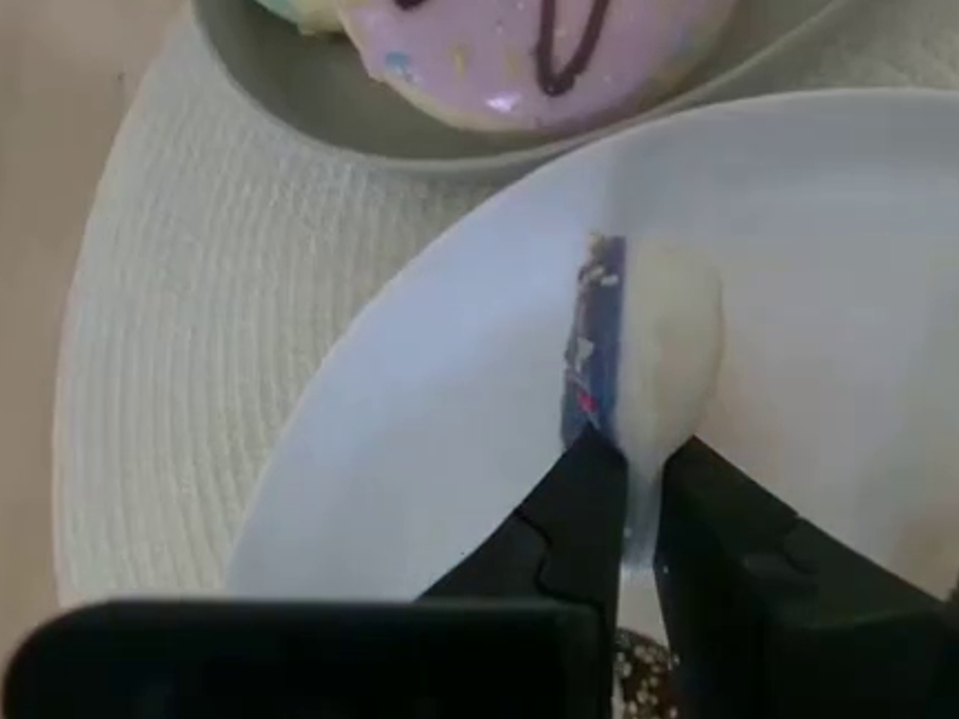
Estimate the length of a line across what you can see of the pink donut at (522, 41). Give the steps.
Actual size ≈ 6.5 cm
Opposite edges: (354, 41), (713, 41)
Size in the image = 713 − 354 = 359 px
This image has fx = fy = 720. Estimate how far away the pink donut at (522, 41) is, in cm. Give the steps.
Distance from the camera = focal length × actual size / size in the image = 720 × 6.5 / 359 = 13.0 cm
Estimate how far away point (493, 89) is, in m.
0.13
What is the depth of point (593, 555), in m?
0.07
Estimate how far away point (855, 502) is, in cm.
11.6
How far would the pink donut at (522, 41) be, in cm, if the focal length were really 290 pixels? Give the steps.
Distance from the camera = focal length × actual size / size in the image = 290 × 6.5 / 359 = 5.3 cm
